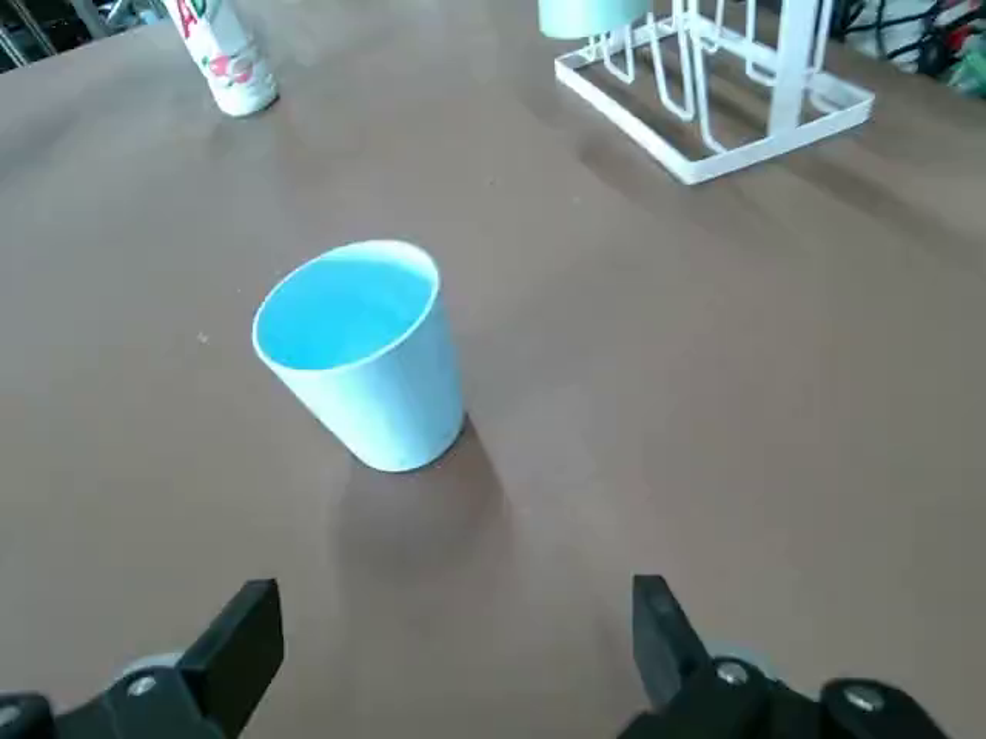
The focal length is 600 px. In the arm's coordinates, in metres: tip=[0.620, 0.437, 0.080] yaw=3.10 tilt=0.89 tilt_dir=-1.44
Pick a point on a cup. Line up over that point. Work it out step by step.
Cup: pixel (350, 330)
Going straight down, the gripper lands at: (515, 671)
Offset right in the picture ≈ -0.064 m
Offset up in the picture ≈ 0.135 m
Picture right, in the arm's axes = (cos(yaw), sin(yaw)) = (cos(3.10), sin(3.10)) = (-0.999, 0.042)
Picture up, in the arm's axes = (-sin(yaw), cos(yaw)) = (-0.042, -0.999)
Move = offset right × picture right + offset up × picture up = -0.064 × (-0.999, 0.042) + 0.135 × (-0.042, -0.999) = (0.058, -0.138) m
Goal = tip + move = (0.620, 0.437) + (0.058, -0.138) = (0.678, 0.299) m
Length of the move = √(0.058² + (-0.138)²) = 0.150 m
Lined up to begin with (within 0.02 m)? 0.150 ≥ 0.02, so no
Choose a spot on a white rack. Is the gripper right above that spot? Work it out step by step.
White rack: pixel (789, 68)
Going straight down, the gripper lands at: (515, 671)
Offset right in the picture ≈ 0.181 m
Offset up in the picture ≈ 0.300 m
Picture right, in the arm's axes = (cos(yaw), sin(yaw)) = (cos(3.10), sin(3.10)) = (-0.999, 0.042)
Picture up, in the arm's axes = (-sin(yaw), cos(yaw)) = (-0.042, -0.999)
Move = offset right × picture right + offset up × picture up = 0.181 × (-0.999, 0.042) + 0.300 × (-0.042, -0.999) = (-0.193, -0.292) m
Goal = tip + move = (0.620, 0.437) + (-0.193, -0.292) = (0.427, 0.145) m
Length of the move = √((-0.193)² + (-0.292)²) = 0.350 m
Lined up (within 0.02 m)? 0.350 ≥ 0.02, so no
